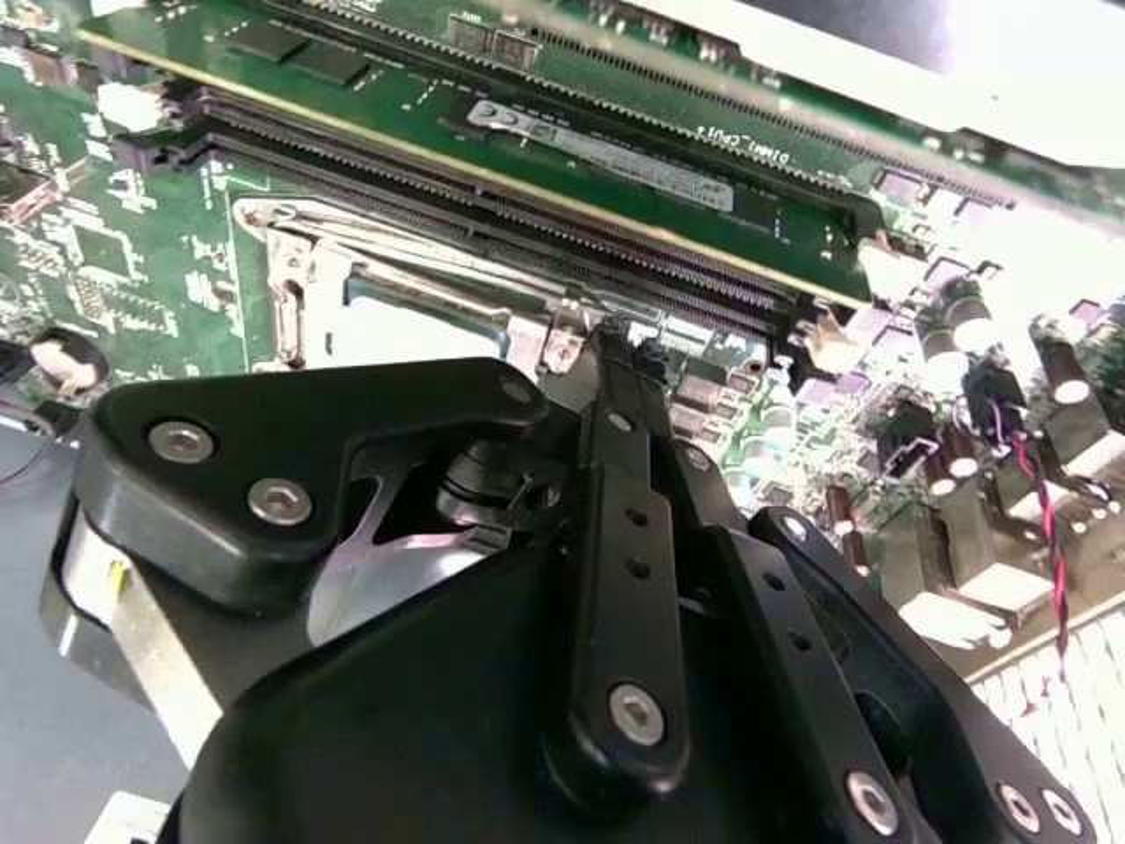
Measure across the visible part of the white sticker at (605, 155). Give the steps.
Actual size ~ 4.8 cm
Edge pixels: (472, 109), (734, 201)
Size in the image = sqrt((734 - 472)**2 + (201 - 109)**2) = 278 px
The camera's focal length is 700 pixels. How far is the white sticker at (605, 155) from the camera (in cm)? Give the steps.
Distance = focal length * actual size / size in the image = 700 * 4.8 / 278 = 12.1 cm
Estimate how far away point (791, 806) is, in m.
0.065
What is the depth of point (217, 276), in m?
0.184
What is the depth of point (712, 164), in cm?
12.9
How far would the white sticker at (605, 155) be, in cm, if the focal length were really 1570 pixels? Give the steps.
Distance = focal length * actual size / size in the image = 1570 * 4.8 / 278 = 27.1 cm
